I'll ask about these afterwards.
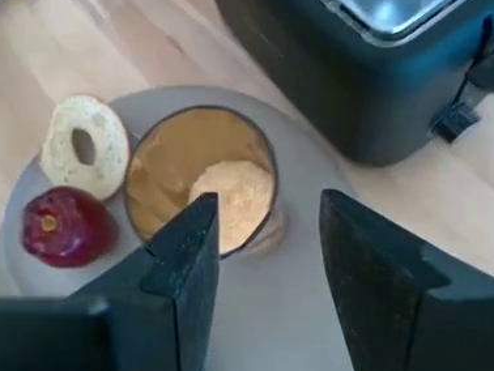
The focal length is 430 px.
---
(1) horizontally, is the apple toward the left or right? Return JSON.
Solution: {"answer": "left"}
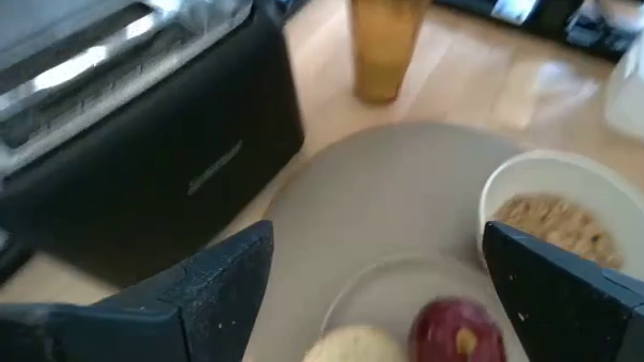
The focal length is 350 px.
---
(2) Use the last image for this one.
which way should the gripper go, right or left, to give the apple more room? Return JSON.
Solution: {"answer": "left"}
